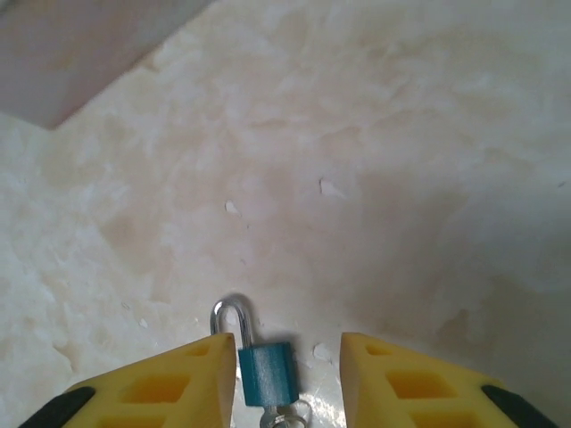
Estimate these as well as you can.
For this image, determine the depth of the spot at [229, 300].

17.2 cm or so.

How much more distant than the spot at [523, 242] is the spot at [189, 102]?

7.3 cm, approximately.

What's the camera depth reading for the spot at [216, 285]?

It's about 17.6 cm away.

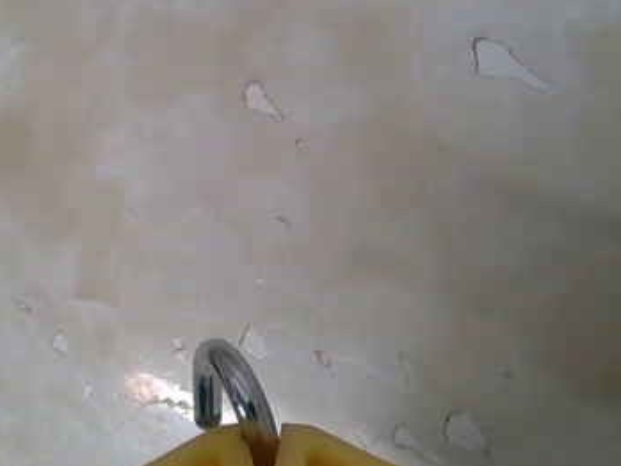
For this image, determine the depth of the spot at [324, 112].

15.1 cm or so.

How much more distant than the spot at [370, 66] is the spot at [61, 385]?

2.8 cm, approximately.

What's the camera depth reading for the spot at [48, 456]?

It's about 17.7 cm away.

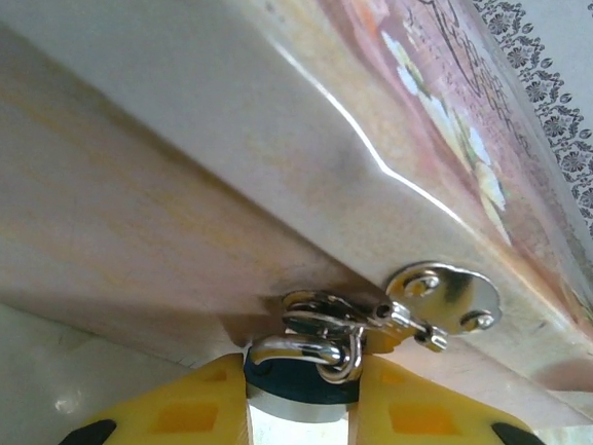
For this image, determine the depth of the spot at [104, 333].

9.1 cm or so.

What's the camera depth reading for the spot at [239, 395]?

It's about 7.2 cm away.

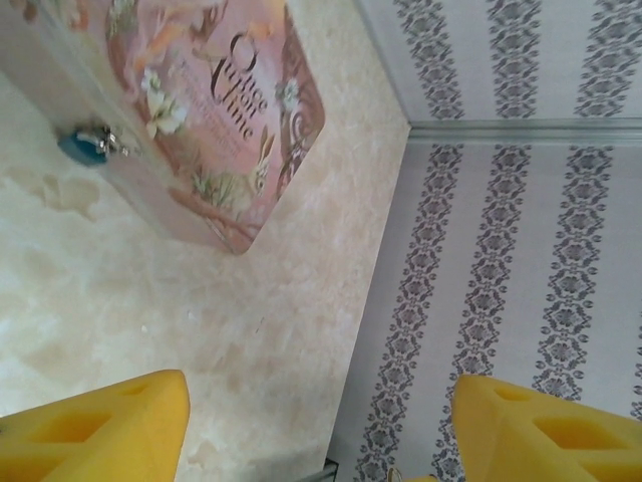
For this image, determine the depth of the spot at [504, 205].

78.3 cm or so.

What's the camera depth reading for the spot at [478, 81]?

It's about 72.6 cm away.

